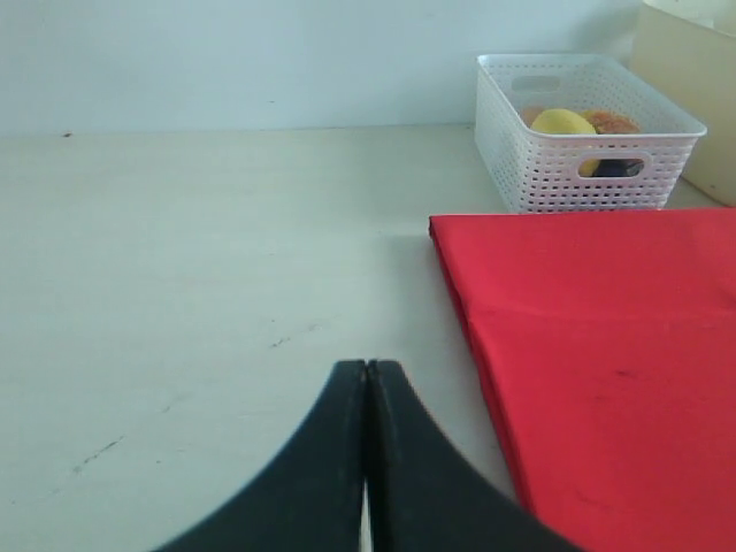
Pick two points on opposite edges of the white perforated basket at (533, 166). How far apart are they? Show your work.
Physical size ≈ 22.6 cm
Edges: (475, 133), (704, 133)
Apparent size = 704 - 475 = 229 px
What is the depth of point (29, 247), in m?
0.465
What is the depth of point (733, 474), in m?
0.287
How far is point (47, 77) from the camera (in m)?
0.605
